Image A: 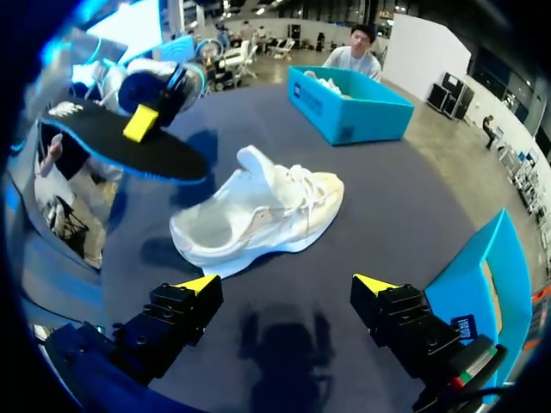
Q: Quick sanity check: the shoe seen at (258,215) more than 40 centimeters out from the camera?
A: No
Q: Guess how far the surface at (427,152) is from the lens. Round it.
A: 187 centimeters
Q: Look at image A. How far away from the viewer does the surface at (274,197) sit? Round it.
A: 21 centimeters
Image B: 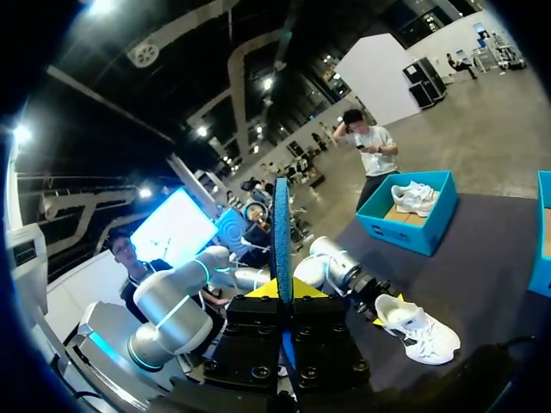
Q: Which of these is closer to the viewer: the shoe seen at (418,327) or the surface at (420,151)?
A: The shoe seen at (418,327)
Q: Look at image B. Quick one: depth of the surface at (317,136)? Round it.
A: 674 centimeters
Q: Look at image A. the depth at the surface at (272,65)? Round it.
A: 381 centimeters
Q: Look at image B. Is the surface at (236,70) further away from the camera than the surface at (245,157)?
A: No
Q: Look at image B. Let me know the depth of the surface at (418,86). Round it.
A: 331 centimeters
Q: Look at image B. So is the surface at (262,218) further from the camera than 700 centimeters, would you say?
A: No
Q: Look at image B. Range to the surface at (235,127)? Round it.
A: 660 centimeters
